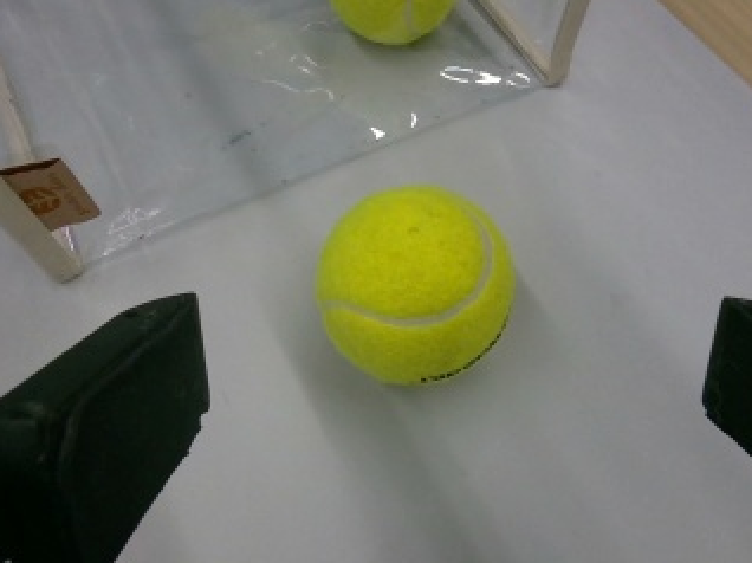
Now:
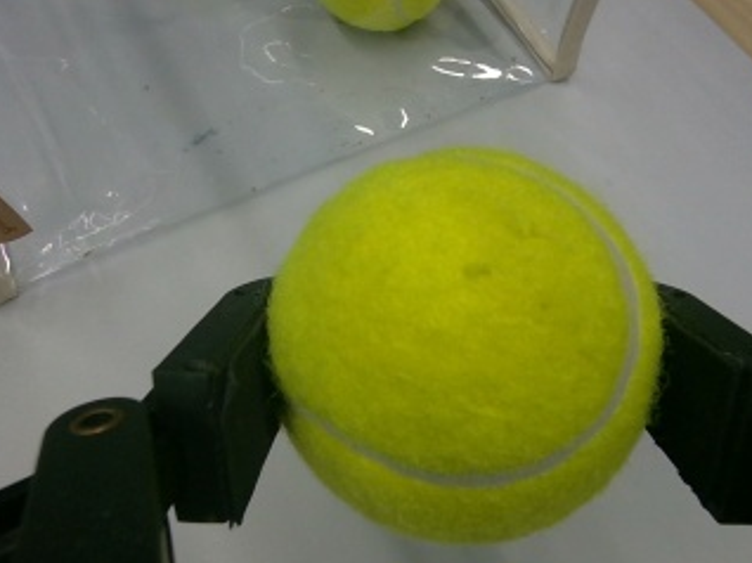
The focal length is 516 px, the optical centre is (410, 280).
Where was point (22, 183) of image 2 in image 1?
[83, 178]
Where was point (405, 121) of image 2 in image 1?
[414, 122]
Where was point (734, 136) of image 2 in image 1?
[710, 132]
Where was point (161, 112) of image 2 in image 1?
[202, 116]
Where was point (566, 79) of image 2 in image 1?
[559, 84]
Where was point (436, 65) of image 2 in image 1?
[443, 72]
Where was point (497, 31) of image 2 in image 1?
[497, 43]
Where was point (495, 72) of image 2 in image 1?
[495, 78]
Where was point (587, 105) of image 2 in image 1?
[578, 106]
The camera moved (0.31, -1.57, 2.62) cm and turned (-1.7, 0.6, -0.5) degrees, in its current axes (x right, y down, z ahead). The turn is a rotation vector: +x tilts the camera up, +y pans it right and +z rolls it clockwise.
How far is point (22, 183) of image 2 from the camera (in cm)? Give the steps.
In image 1: (83, 178)
Lens distortion: small
Without the rotation = (83, 178) rotated by (1.7, -0.6, 0.5) degrees = (74, 158)
Shift in x = 74 - 22 = 52 px
Pixels from centre = 74 - 410 = -336 px
Depth = (focal length * move right - pixels from centre * move ahead) / shift = (516 * 0.31 - (-336) * 2.62) / 52 = (159.96 - (-880.32)) / 52 = 1040.28 / 52 = 20.0 cm
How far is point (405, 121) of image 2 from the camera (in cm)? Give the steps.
In image 1: (414, 122)
Lens distortion: small
Without the rotation = (414, 122) rotated by (1.7, -0.6, 0.5) degrees = (410, 105)
Shift in y = 105 - 121 = -16 px
Pixels from centre = 105 - 280 = -175 px
Depth = (focal length * move down - pixels from centre * move ahead) / shift = (516 * (-1.57) - (-175) * 2.62) / (-16) = (-810.12 - (-458.5)) / (-16) = -351.62 / (-16) = 22.0 cm
